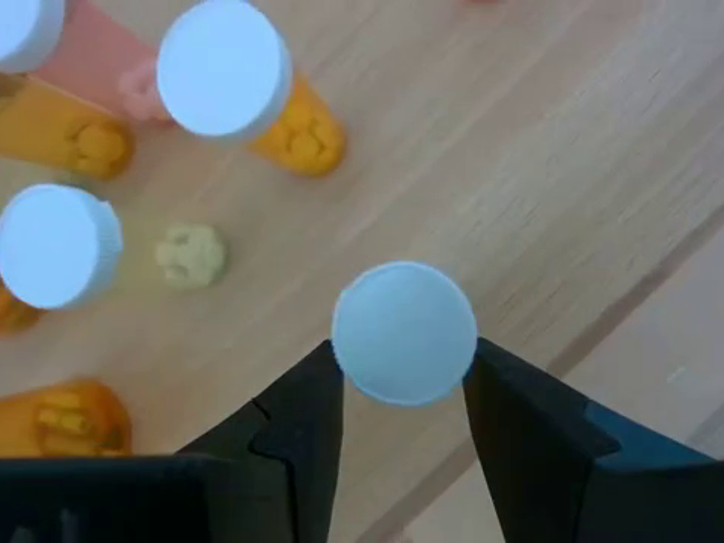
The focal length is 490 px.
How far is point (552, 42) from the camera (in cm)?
13.8
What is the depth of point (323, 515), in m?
0.08
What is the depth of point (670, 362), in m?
0.18
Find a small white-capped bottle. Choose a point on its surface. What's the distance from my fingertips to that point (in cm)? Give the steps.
Where the fingertips would meet: pixel (403, 361), depth: about 11.0 cm
Small white-capped bottle: pixel (403, 334), depth: about 9.0 cm
Forward = object depth - fingertip depth = 9.0 - 11.0 = -2.0 cm
Right of the fingertips: about -0.2 cm
Down from the fingertips: about -0.8 cm
Straight-line distance = sqrt(forward^2 + right^2 + down^2) = sqrt((-2.0)^2 + (-0.2)^2 + (-0.8)^2) = 2.2 cm
